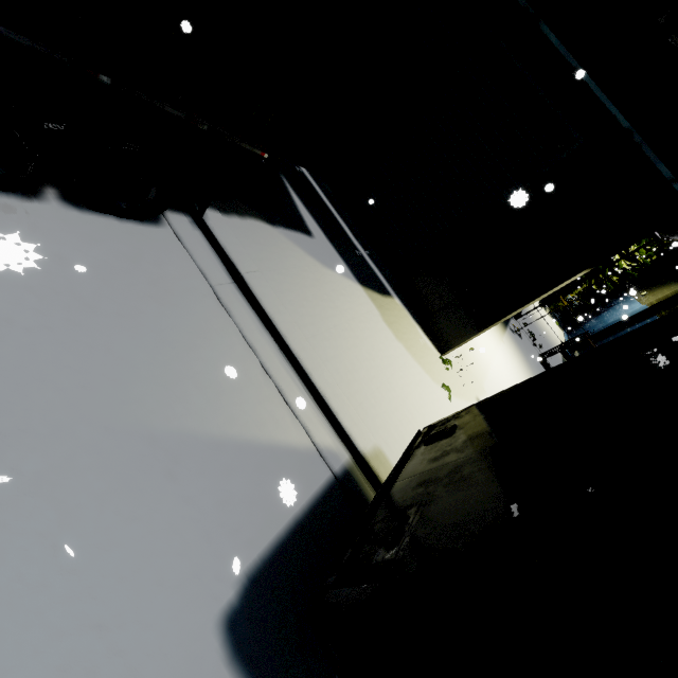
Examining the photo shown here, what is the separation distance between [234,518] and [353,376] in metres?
2.65

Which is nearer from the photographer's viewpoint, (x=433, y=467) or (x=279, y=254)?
(x=433, y=467)

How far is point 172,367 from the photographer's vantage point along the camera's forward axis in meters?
3.71

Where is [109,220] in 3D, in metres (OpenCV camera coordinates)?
(-2.81, -1.45, 4.15)

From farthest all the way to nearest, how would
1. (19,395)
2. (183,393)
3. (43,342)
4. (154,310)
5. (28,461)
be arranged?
(154,310) > (183,393) > (43,342) > (19,395) > (28,461)

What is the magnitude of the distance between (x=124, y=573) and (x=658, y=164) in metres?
8.65

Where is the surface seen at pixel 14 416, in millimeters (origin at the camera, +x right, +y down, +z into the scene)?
(-2522, 605, 2633)

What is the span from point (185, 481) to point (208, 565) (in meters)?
0.74

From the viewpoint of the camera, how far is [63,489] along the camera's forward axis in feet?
8.54

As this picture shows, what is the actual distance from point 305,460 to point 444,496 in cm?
222

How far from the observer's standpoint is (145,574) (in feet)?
8.73

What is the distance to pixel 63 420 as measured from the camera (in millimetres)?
2822

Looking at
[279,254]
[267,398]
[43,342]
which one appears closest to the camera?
[43,342]

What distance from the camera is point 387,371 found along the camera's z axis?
241 inches

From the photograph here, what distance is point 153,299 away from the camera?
13.1 feet

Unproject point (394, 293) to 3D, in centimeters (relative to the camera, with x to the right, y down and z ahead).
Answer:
(135, -109, 822)

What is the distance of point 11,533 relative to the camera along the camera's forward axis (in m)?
2.32

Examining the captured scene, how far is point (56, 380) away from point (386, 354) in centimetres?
483

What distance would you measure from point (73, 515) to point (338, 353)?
3.65 meters

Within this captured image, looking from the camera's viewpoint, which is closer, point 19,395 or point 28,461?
point 28,461

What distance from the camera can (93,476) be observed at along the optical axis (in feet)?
9.05

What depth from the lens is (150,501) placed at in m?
2.94

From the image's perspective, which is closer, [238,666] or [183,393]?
[238,666]
